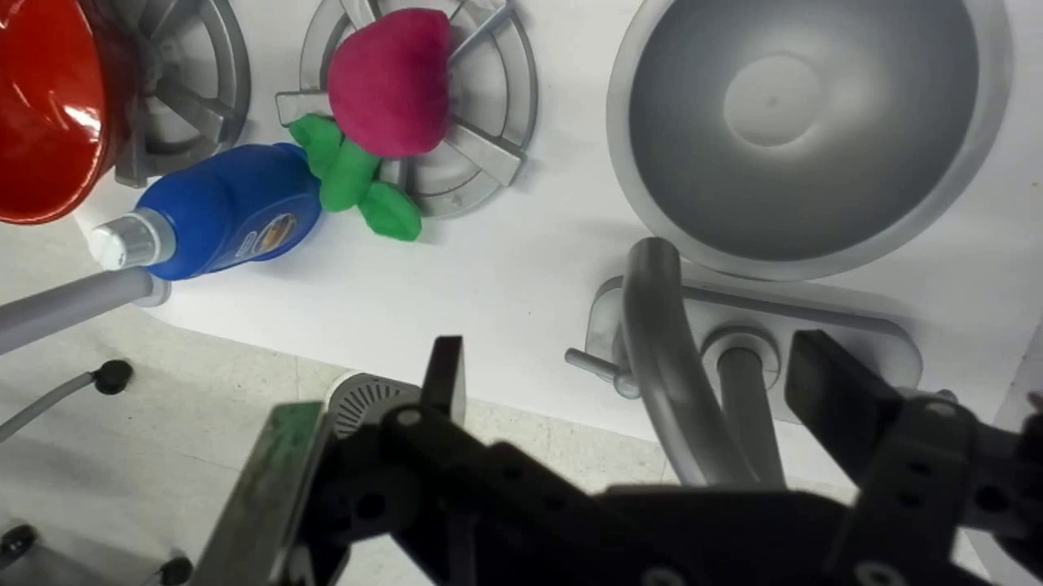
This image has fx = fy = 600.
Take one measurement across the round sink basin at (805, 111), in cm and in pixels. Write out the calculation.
Real size ~ 18.2 cm
Opposite edges: (609, 139), (993, 139)
Size in pixels = 993 - 609 = 384 px
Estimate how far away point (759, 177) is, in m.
0.330
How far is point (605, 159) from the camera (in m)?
0.331
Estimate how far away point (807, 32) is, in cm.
30.9
